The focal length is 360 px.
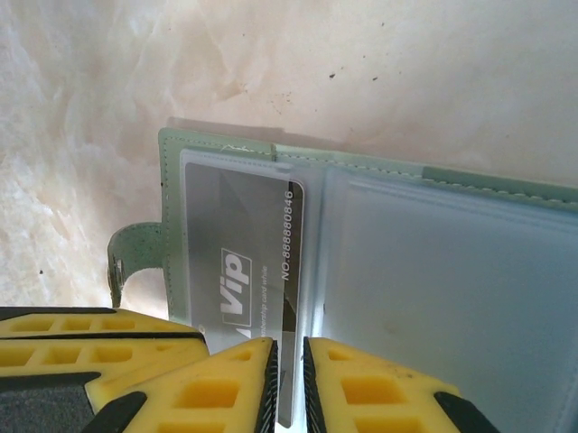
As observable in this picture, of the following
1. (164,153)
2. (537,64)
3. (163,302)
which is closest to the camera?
(537,64)

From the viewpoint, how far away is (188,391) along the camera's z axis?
0.069 m

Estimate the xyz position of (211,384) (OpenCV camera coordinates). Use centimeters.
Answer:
(-1.6, 3.3, 7.1)

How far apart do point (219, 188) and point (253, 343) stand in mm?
60

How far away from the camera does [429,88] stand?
8.0 centimetres

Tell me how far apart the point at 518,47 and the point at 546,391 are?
0.234 feet

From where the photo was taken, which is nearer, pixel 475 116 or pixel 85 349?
pixel 475 116

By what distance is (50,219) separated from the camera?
245 millimetres

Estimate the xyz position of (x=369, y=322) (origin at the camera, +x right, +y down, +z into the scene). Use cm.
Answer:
(2.2, 2.8, 9.8)

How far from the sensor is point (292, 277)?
0.113m

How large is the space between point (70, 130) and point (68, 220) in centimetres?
6.1

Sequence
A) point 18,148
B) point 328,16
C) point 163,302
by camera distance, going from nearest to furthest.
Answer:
point 328,16, point 163,302, point 18,148

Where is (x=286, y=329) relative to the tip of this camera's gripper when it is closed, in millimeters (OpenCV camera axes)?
(-1, 1, 25)

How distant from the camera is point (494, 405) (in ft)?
0.269

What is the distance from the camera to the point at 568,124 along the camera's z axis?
0.219ft

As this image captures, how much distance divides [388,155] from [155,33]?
0.345ft

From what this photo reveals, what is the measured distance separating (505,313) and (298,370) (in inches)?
2.69

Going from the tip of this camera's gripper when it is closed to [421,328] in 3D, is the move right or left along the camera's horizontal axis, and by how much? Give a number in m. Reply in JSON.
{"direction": "right", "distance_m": 0.033}

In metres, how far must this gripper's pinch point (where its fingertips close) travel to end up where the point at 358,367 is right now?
0.025

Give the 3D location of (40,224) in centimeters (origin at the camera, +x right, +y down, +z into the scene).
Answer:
(-18.4, 0.3, 26.0)

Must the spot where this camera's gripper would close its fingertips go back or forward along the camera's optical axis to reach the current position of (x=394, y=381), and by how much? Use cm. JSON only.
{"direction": "back", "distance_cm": 2.6}

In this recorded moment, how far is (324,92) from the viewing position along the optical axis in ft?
0.317

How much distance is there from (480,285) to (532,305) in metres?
0.010

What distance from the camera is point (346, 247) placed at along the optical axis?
9.9 centimetres

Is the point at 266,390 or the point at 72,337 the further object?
the point at 72,337

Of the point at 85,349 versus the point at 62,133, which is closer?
the point at 85,349

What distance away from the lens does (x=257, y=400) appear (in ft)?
0.206
